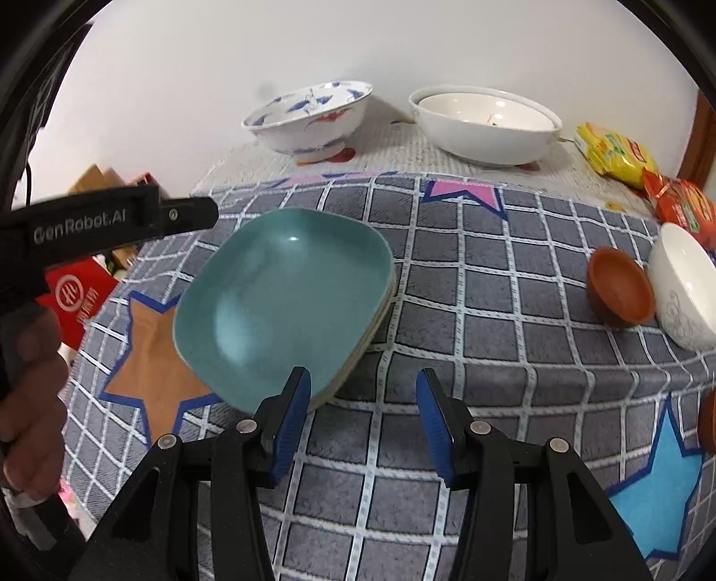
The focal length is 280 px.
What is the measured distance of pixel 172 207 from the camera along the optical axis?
0.10 metres

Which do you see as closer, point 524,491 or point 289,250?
point 524,491

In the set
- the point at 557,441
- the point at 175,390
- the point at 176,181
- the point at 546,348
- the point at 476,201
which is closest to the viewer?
the point at 557,441

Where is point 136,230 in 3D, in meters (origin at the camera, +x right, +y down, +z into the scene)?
(-0.073, -0.024, 0.064)

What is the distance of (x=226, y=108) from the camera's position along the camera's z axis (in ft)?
1.22

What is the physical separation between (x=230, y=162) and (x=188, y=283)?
0.29 meters

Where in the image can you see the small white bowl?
(683, 286)

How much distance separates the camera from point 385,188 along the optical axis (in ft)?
0.79

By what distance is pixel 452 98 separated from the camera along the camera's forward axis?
12.00 inches

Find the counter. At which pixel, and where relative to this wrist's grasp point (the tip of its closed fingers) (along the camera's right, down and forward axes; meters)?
[515, 313], offset (0.104, -0.030, 0.042)

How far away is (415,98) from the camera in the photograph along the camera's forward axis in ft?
0.92

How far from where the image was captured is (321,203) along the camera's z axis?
24.0cm

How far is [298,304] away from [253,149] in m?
0.37

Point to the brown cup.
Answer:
(620, 286)

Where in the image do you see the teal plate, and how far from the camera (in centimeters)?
(287,299), 19.5 centimeters

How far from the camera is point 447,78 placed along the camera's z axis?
29.9cm

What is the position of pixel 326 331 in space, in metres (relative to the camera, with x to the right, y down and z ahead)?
(-0.024, 0.017, 0.178)

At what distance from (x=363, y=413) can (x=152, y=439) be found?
7.10 inches

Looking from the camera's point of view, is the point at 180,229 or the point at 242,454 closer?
the point at 242,454

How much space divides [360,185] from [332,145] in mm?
114

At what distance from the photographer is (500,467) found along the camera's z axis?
0.184 ft
